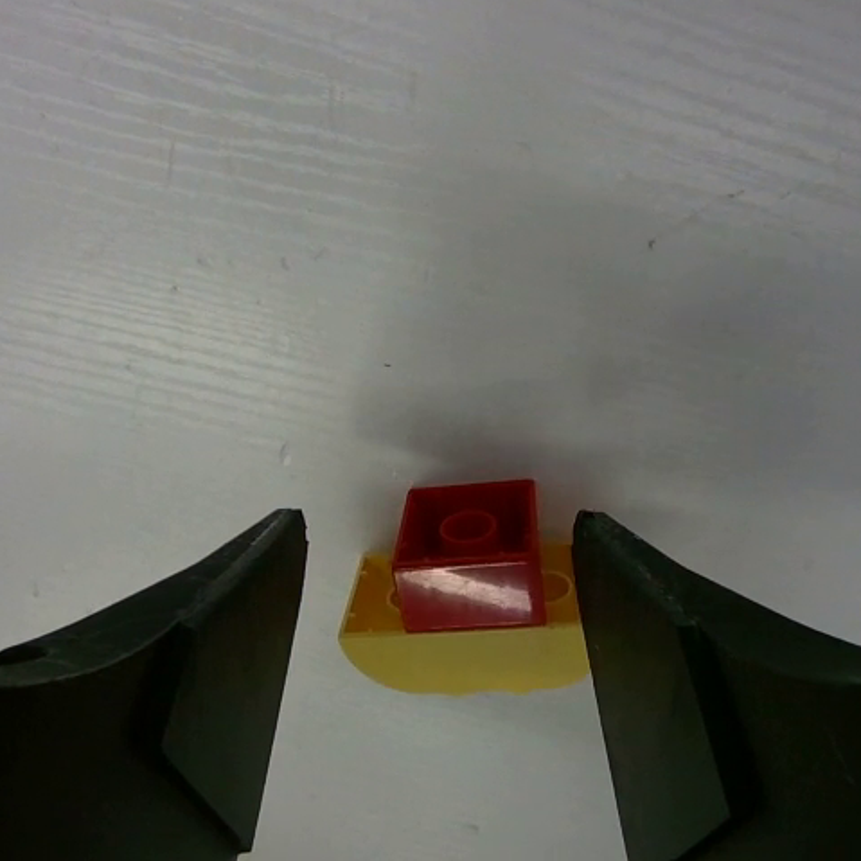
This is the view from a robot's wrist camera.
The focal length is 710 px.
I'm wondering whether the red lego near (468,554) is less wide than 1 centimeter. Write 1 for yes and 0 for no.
0
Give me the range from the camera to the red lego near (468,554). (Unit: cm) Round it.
15 centimeters
